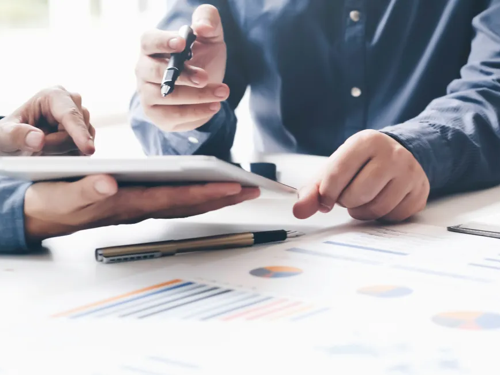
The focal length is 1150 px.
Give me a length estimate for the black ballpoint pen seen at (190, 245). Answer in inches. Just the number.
6.1

